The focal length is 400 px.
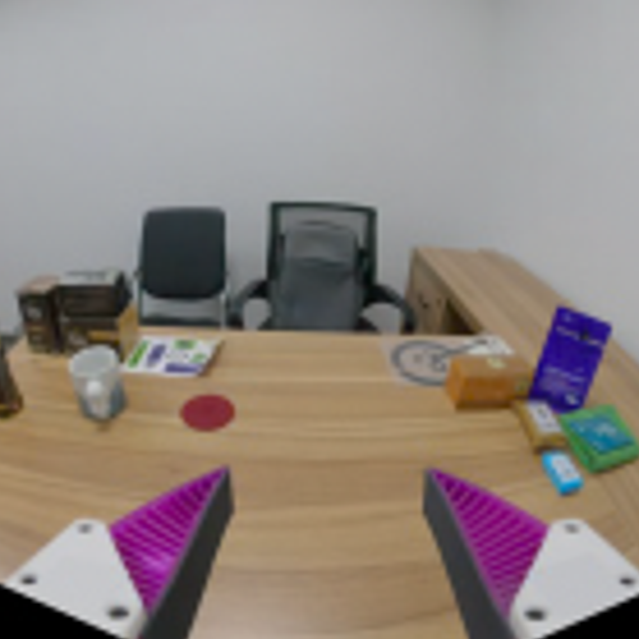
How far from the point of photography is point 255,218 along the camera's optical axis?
73.49 inches

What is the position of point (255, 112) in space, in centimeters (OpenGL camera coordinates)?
(-29.9, 93.9, -164.0)

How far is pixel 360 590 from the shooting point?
372mm

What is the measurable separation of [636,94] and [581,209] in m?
0.499

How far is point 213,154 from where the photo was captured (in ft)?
5.617

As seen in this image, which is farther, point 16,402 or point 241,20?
point 241,20

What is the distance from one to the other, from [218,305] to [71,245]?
895 millimetres

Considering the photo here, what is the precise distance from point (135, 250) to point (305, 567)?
185.7cm

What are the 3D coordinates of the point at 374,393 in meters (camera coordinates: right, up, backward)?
(0.100, -0.134, -0.719)

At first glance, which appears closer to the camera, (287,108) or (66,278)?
(66,278)

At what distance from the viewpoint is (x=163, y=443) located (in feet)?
1.830

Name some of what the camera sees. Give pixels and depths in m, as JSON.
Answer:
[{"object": "plate", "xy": [429, 360], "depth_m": 0.829}, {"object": "wooden counter", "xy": [324, 503], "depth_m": 0.490}, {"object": "small pale container", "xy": [98, 383], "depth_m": 0.538}, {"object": "purple box", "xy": [572, 356], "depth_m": 0.654}, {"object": "round red disc", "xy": [209, 411], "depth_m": 0.638}]

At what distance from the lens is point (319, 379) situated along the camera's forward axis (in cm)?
74.5

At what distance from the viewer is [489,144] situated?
1763 millimetres

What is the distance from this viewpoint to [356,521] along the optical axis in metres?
0.464

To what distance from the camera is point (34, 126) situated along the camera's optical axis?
150.4cm

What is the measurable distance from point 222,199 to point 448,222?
1123 mm

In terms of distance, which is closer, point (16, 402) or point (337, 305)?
point (16, 402)
